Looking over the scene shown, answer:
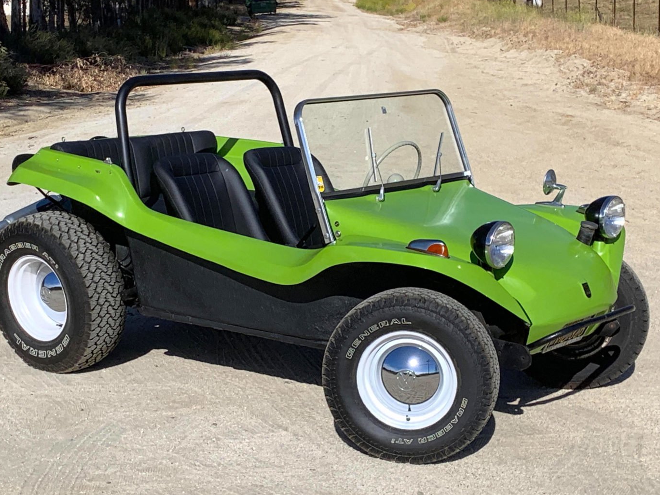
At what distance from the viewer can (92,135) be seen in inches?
526

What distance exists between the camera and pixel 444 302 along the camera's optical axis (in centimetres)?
376

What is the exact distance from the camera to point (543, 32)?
2499cm

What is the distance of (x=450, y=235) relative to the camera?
4268mm

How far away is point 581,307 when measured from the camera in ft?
13.4

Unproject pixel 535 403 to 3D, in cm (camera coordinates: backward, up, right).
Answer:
(-459, -76, 100)

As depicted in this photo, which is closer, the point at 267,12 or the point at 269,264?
the point at 269,264

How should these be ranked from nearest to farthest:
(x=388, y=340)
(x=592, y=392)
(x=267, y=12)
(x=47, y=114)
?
(x=388, y=340) < (x=592, y=392) < (x=47, y=114) < (x=267, y=12)

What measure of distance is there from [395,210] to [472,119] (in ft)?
34.5

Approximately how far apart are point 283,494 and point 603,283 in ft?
5.69

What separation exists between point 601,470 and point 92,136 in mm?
10747

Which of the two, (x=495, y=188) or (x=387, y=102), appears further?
(x=495, y=188)

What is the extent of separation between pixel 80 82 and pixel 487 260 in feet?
57.9

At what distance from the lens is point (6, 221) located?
207 inches

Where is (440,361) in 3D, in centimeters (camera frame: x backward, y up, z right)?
(-383, -46, 45)

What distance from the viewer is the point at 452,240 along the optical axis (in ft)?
13.8

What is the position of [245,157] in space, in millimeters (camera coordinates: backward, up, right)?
(-4963, 478, -445)

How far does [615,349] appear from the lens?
15.3 feet

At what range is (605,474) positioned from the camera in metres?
3.85

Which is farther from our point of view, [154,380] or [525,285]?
[154,380]

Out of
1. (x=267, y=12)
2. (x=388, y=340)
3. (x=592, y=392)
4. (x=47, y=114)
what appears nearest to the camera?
(x=388, y=340)

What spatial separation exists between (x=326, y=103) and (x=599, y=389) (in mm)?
1986

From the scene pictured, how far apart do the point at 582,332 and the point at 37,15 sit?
2439 cm
